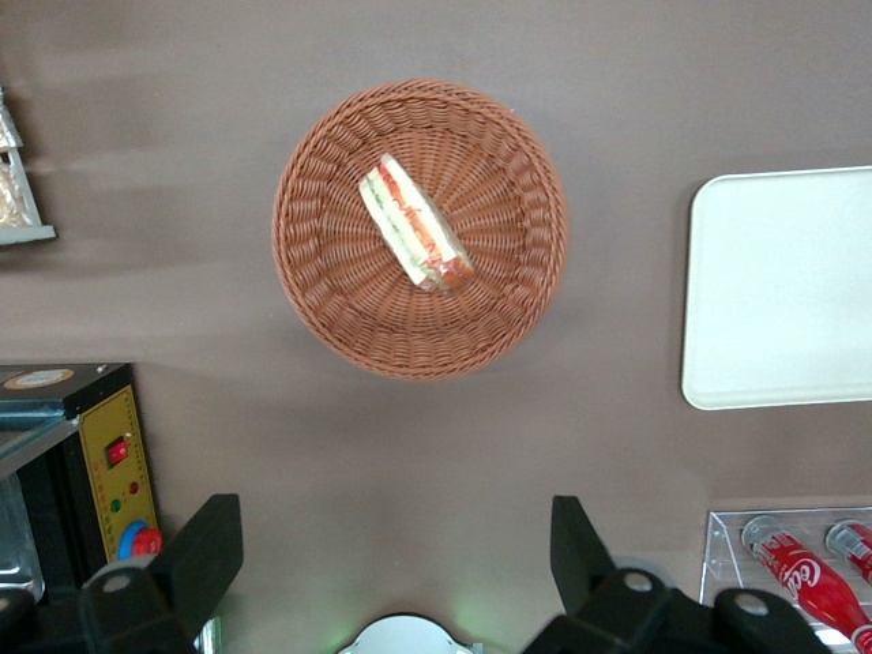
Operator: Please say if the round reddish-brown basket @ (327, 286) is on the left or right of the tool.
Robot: left
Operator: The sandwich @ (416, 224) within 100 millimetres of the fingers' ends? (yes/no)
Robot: no
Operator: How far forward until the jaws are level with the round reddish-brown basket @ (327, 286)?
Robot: 421 millimetres
